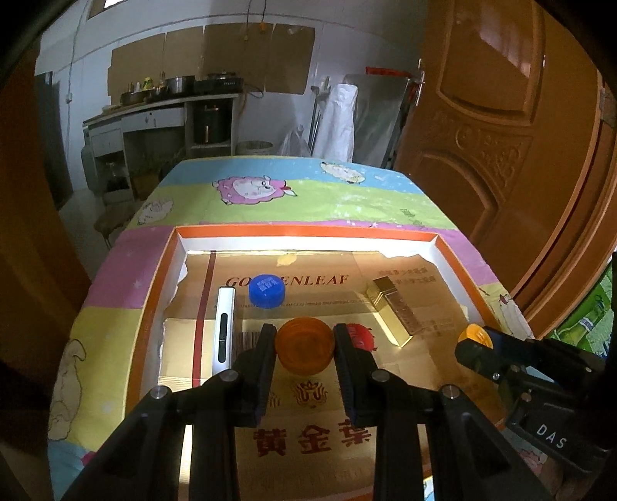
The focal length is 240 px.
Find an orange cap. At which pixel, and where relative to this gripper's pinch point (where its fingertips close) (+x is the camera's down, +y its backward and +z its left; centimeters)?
(304,345), offset (0.2, 1.9, 0.1)

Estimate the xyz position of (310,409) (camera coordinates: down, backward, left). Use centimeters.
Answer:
(9.2, -13.5, -0.3)

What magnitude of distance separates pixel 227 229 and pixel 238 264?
3.6 centimetres

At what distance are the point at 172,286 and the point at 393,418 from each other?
0.20 m

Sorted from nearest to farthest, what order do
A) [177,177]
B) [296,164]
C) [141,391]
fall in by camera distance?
1. [141,391]
2. [177,177]
3. [296,164]

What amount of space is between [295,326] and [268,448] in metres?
0.08

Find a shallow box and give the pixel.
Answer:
(308, 233)

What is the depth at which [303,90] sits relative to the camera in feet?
5.09

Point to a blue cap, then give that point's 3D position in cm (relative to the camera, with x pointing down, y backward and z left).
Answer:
(266, 290), at (1.7, -18.4, 3.1)

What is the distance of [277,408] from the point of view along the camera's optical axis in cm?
13.3

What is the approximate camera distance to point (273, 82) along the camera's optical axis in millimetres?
1452

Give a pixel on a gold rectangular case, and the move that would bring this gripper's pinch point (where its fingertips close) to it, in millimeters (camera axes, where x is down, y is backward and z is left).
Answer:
(395,315), offset (2, -47, -71)

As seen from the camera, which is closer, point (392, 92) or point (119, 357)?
point (119, 357)

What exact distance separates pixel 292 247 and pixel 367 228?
0.265ft

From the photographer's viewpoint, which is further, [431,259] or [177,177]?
[177,177]

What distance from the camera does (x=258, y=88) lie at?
1455 millimetres

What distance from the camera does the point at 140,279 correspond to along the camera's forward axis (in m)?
0.19

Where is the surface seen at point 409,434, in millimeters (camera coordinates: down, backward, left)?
(46, -50, -29)

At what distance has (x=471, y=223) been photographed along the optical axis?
23.15 inches

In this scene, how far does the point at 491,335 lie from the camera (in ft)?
0.45

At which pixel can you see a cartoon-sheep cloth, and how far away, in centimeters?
(292, 192), 35.0 centimeters

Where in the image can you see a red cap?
(360, 335)

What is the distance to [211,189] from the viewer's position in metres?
0.34
